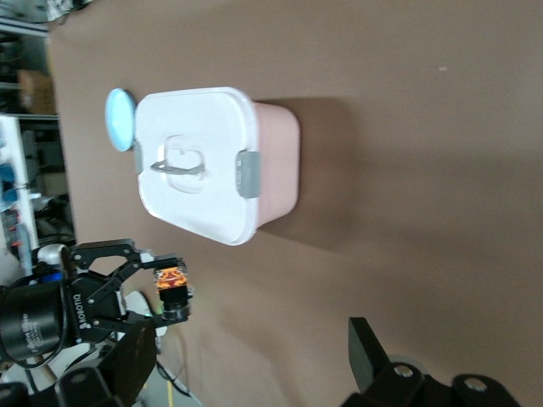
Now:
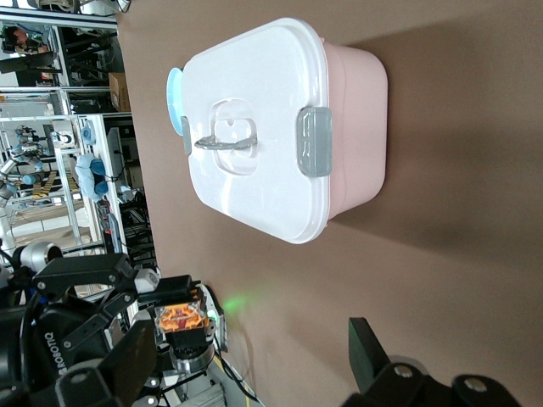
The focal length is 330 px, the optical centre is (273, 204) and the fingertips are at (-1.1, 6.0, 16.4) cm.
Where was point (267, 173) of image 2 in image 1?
[212, 193]
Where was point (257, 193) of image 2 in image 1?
[203, 208]
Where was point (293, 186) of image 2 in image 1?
[232, 204]
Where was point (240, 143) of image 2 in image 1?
[192, 170]
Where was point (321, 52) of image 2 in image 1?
[254, 114]
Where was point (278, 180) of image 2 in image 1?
[220, 198]
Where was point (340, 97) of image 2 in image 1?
[266, 143]
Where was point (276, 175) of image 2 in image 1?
[219, 195]
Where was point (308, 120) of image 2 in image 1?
[244, 160]
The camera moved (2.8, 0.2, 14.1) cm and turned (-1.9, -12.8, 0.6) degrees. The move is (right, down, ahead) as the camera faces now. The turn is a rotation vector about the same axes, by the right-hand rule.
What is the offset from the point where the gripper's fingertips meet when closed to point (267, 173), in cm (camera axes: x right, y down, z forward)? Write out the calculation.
In image 1: (212, 193)
Lens distortion: small
Corrected for the turn = (212, 193) rotated by (1.9, 12.8, -0.6) degrees = (286, 182)
Shift in x = 286 - 267 = 19 px
Pixels from centre = 286 - 273 = 13 px
Depth = (focal length * move right - pixels from centre * move ahead) / shift = (330 * 2.8 - 13 * 14.1) / 19 = (924 - 183.3) / 19 = 740.7 / 19 = 39.0 cm
Right of the camera = (x - centre x) * depth / focal length = (267 - 273) * 39.0 / 330 = -0.7 cm
Down from the camera = (y - centre y) * depth / focal length = (173 - 204) * 39.0 / 330 = -3.7 cm
From the fingertips = (right, down, depth) - fingertips = (-0.7, -3.7, 39.0) - (-1.1, 6.0, 16.4) = (0.4, -9.7, 22.6) cm
Would the fingertips close on that exact spot? no
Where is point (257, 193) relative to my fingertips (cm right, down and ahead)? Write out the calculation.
In image 1: (203, 208)
Lens distortion: small
Corrected for the turn = (203, 208) rotated by (1.9, 12.8, -0.6) degrees = (278, 197)
Shift in x = 278 - 257 = 21 px
Pixels from centre = 278 - 273 = 5 px
Depth = (focal length * move right - pixels from centre * move ahead) / shift = (330 * 2.8 - 5 * 14.1) / 21 = (924 - 70.5) / 21 = 853.5 / 21 = 40.6 cm
Right of the camera = (x - centre x) * depth / focal length = (257 - 273) * 40.6 / 330 = -2.0 cm
Down from the camera = (y - centre y) * depth / focal length = (193 - 204) * 40.6 / 330 = -1.4 cm
From the fingertips = (right, down, depth) - fingertips = (-2.0, -1.4, 40.6) - (-1.1, 6.0, 16.4) = (-0.9, -7.4, 24.2) cm
Would the fingertips close on that exact spot? no
